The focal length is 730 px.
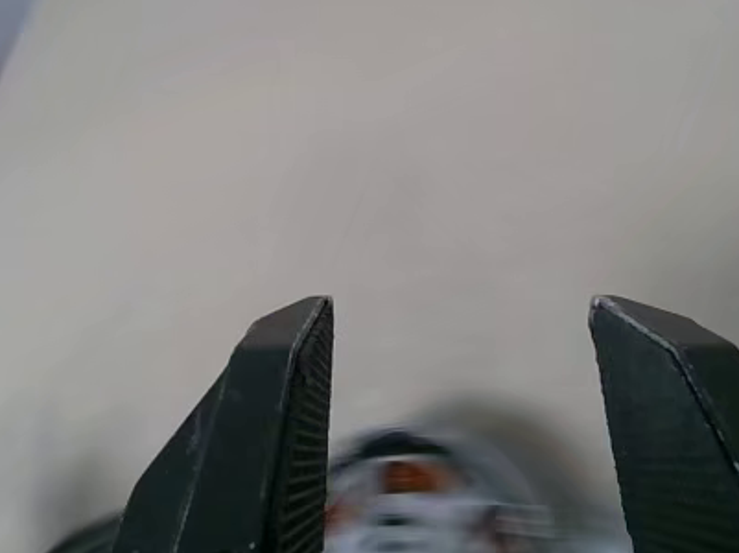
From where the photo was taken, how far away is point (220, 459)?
0.07 meters

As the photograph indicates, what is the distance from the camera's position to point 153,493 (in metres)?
0.07

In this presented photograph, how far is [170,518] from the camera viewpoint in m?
0.06

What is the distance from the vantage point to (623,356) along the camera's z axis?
9.1cm

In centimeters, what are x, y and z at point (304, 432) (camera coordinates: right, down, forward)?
(-0.7, 1.6, 7.6)

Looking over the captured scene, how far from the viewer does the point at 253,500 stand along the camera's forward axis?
6.2 centimetres

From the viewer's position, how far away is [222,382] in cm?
7.7

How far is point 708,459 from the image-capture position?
0.223 ft

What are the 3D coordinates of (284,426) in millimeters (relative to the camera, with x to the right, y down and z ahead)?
(-8, 14, 70)

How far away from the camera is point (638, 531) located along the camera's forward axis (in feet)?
0.29

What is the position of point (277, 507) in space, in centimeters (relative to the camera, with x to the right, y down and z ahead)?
(-0.8, 2.0, 6.4)

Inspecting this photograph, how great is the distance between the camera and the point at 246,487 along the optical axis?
2.49 inches
